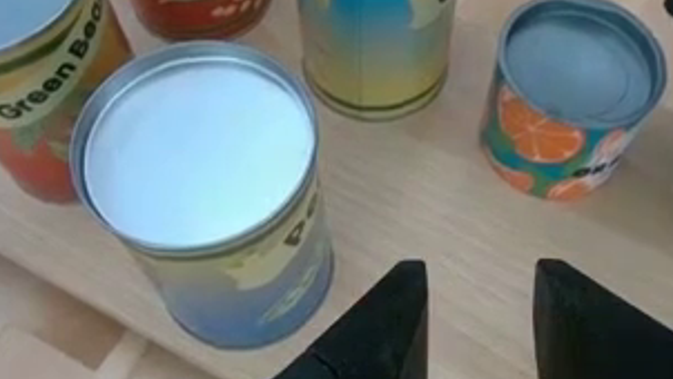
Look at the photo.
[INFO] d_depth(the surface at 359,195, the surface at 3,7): 8.0cm
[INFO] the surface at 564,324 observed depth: 8.6cm
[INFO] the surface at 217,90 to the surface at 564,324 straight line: 15.2cm
